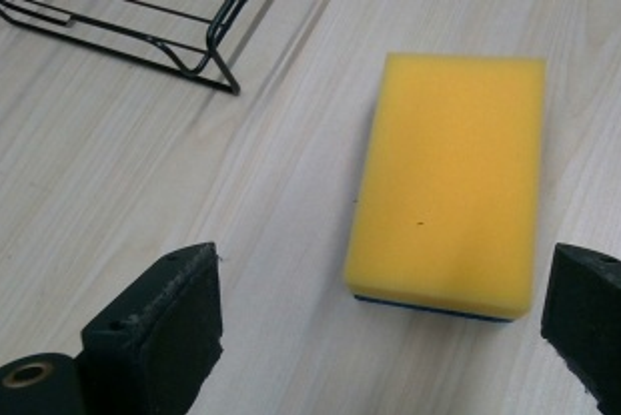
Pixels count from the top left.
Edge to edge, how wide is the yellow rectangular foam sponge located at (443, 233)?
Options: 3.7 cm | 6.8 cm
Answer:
6.8 cm
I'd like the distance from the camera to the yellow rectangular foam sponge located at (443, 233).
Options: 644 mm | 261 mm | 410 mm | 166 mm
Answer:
166 mm
